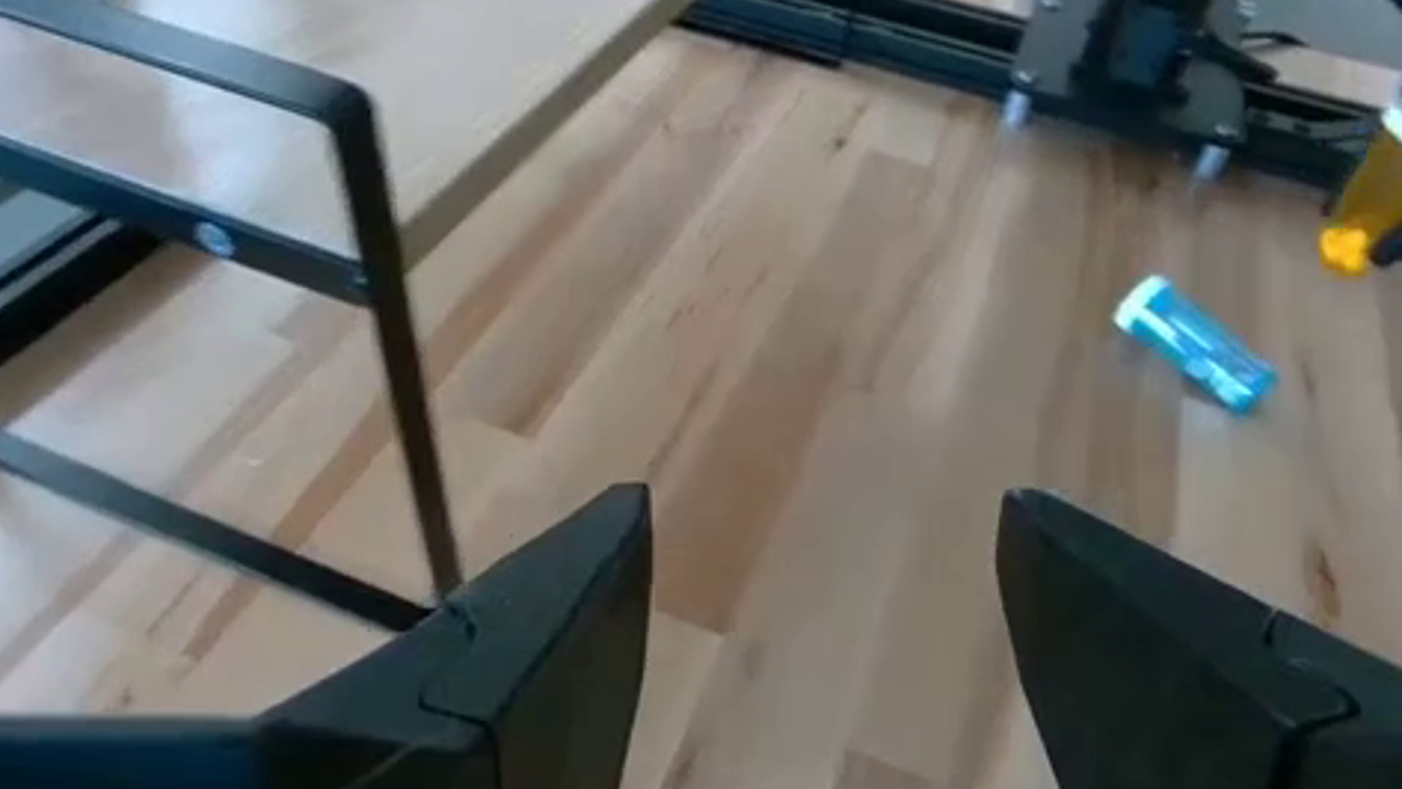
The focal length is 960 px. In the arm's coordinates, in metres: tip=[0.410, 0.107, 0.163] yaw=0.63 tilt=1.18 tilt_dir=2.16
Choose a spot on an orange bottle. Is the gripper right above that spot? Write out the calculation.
Orange bottle: pixel (1391, 179)
Where the gripper would land: below the image
Error right in the image ≈ 0.200 m
Error up in the image ≈ 0.200 m
Image right, in the arm's axes = (cos(yaw), sin(yaw)) = (cos(0.63), sin(0.63)) = (0.808, 0.589)
Image up, in the arm's axes = (-sin(yaw), cos(yaw)) = (-0.589, 0.808)
Move = error right * image right + error up * image up = 0.200 * (0.808, 0.589) + 0.200 * (-0.589, 0.808) = (0.044, 0.279) m
New position = tip + move = (0.410, 0.107) + (0.044, 0.279) = (0.454, 0.386) m
Length of the move = sqrt(0.044^2 + 0.279^2) = 0.282 m
Lined up (within 0.02 m)? 0.282 >= 0.02, so no
